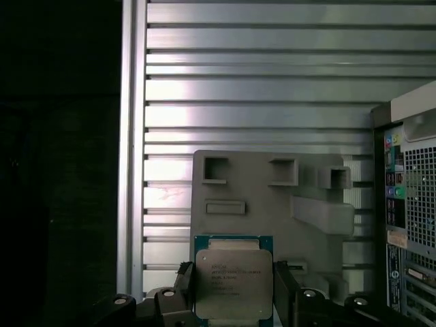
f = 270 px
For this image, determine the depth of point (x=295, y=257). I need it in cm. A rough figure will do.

Maybe 38 cm.

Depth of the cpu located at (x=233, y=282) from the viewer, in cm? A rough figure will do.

Estimated at 15 cm.

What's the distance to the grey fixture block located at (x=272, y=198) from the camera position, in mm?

That's 386 mm.

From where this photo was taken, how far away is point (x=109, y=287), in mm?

I'd say 1192 mm.

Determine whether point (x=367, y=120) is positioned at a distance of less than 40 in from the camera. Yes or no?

Yes.

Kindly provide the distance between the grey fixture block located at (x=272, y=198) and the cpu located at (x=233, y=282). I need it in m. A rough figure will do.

Around 0.25 m, point to point.

